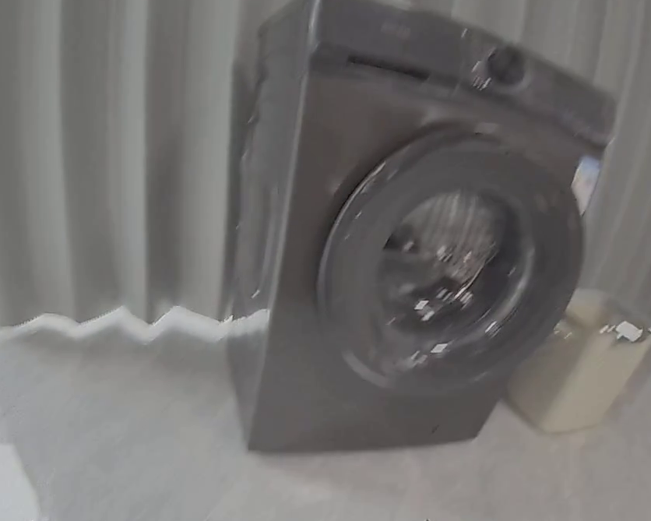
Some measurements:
### does the surface at [58, 305] sit further than 170 cm away from the lens
(yes/no)
no

### The surface at [461, 462] from the surface at [285, 402], distance, in centimetres?
about 49.6 cm

### Quick one: depth of the surface at [285, 402], in centimetres?
about 71.8 cm

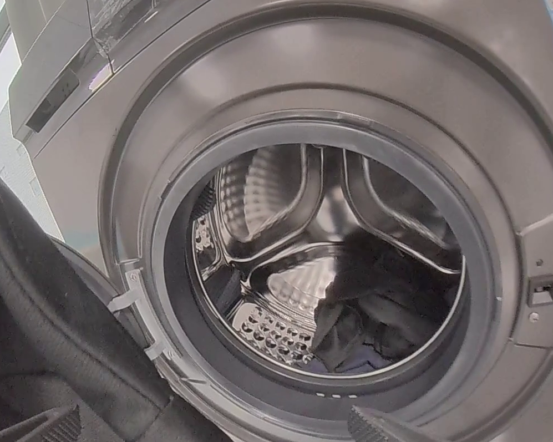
### does the surface at [378, 45] sit further than 36 cm away from the lens
(yes/no)
no

### The surface at [140, 28] from the surface at [5, 39], distance, in centimetres?
about 199.1 cm

### Quick one: depth of the surface at [244, 201], in centimetres?
about 56.5 cm

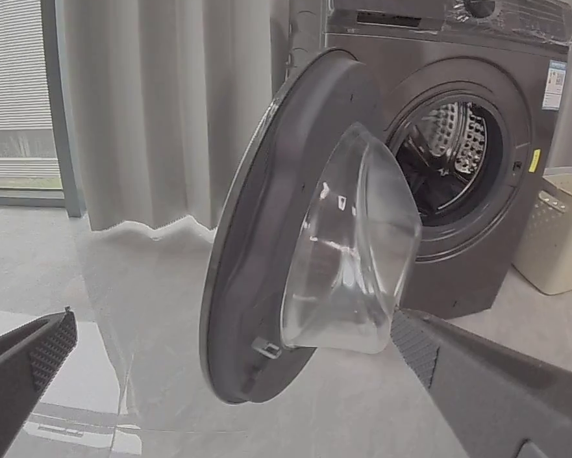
### does the surface at [485, 23] sit further than 30 cm away from the lens
(yes/no)
yes

### The surface at [525, 265] from the surface at [83, 32], distance, in centimetres?
about 165.3 cm

### Quick one: depth of the surface at [158, 156], in centimetres?
about 106.6 cm

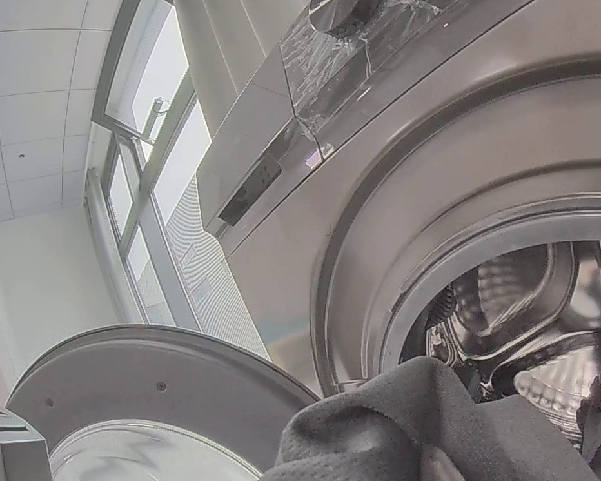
### does the surface at [84, 288] sit further than 500 cm away from the lens
(yes/no)
no

### The surface at [417, 15] from the surface at [178, 206], distance, in centimetres?
about 233.1 cm

### Quick one: depth of the surface at [385, 134], in centimetres?
about 20.4 cm

